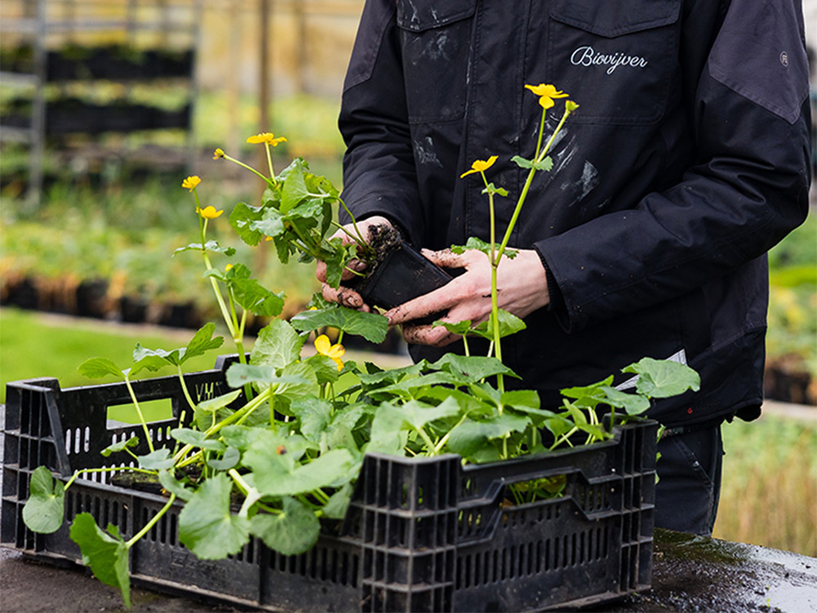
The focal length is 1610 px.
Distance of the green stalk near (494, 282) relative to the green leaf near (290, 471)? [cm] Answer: 31.1 centimeters
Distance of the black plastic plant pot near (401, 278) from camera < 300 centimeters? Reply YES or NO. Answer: YES
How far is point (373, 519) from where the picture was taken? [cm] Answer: 140.7 centimeters
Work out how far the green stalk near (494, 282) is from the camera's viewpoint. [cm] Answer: 159.2 centimeters
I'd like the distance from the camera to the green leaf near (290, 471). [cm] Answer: 140.9 centimeters
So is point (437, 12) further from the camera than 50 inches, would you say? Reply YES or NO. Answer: YES
